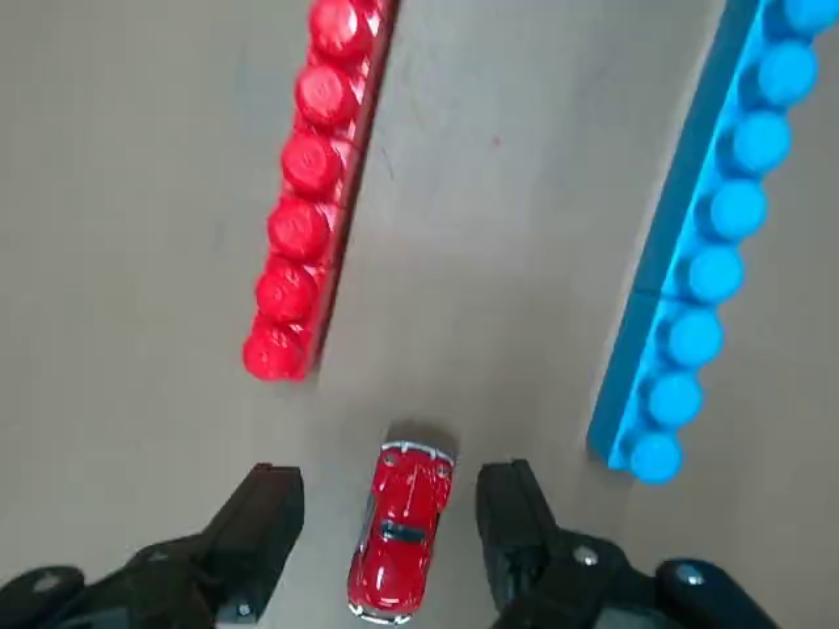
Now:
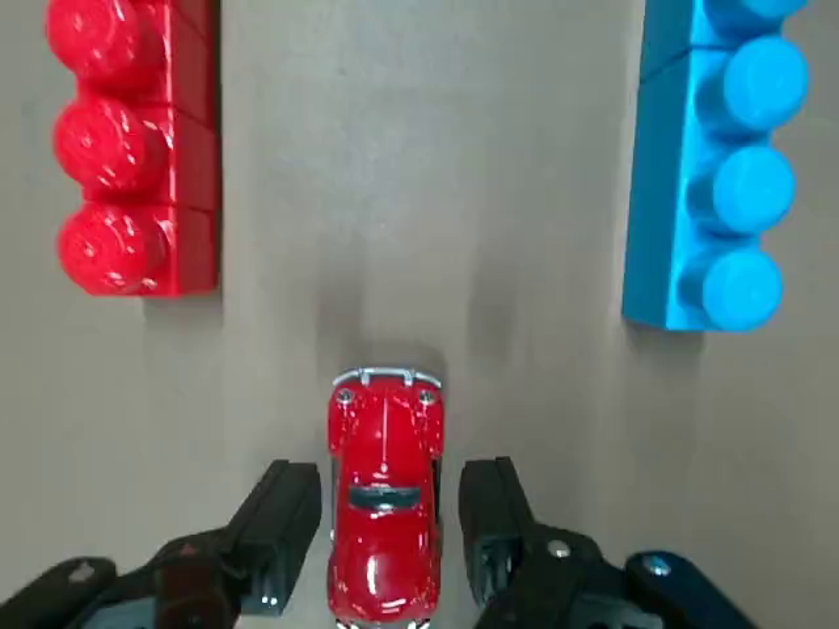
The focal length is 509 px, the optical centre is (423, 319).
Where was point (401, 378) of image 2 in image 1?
[428, 453]
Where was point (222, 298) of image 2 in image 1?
[318, 374]
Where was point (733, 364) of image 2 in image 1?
[656, 490]
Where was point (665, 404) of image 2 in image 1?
[603, 506]
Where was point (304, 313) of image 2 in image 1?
[370, 396]
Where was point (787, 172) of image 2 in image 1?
[697, 395]
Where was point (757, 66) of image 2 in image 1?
[691, 328]
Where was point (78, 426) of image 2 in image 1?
[202, 437]
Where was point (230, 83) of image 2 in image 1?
[355, 236]
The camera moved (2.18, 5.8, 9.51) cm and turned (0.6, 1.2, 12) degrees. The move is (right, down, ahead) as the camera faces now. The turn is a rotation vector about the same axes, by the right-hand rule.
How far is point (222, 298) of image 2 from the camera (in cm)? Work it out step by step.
Match in image 1: (318, 374)
Lens distortion: small
With the camera's turn undone = (318, 374) rotated by (-0.6, -1.2, -12) degrees = (321, 401)
Shift in y = 401 − 298 = 103 px
Pixels from centre = 401 − 319 = 82 px
Depth = (focal length × move down − pixels from centre × move ahead) ÷ shift = (509 × 5.8 − 82 × 9.51) ÷ 103 = (2952.2 − 779.82) ÷ 103 = 2172.38 ÷ 103 = 21.1 cm
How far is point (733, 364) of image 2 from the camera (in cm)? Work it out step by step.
Match in image 1: (656, 490)
Lens distortion: small
With the camera's turn undone = (656, 490) rotated by (-0.6, -1.2, -12) degrees = (675, 443)
Shift in y = 443 − 364 = 79 px
Pixels from centre = 443 − 319 = 124 px
Depth = (focal length × move down − pixels from centre × move ahead) ÷ shift = (509 × 5.8 − 124 × 9.51) ÷ 79 = (2952.2 − 1179.24) ÷ 79 = 1772.96 ÷ 79 = 22.4 cm
